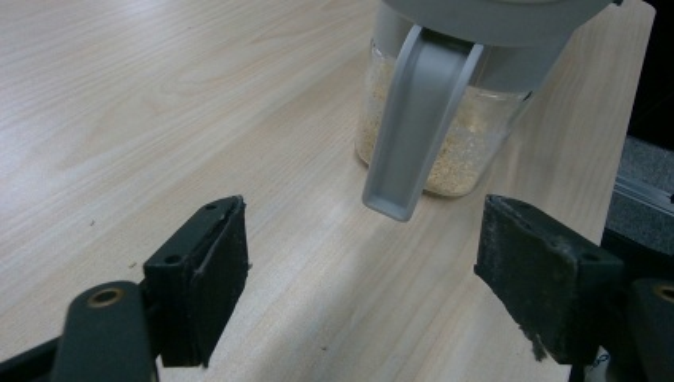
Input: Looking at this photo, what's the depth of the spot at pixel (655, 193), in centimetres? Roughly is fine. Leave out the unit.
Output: 112
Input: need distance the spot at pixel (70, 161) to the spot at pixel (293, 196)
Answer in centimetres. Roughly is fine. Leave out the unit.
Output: 11
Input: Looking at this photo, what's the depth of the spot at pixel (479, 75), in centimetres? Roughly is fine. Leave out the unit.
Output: 12
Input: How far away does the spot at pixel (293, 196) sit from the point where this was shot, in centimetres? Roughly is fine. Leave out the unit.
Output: 17
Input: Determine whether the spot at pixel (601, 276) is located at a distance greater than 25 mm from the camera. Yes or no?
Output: Yes
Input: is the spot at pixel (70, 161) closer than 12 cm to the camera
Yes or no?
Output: No
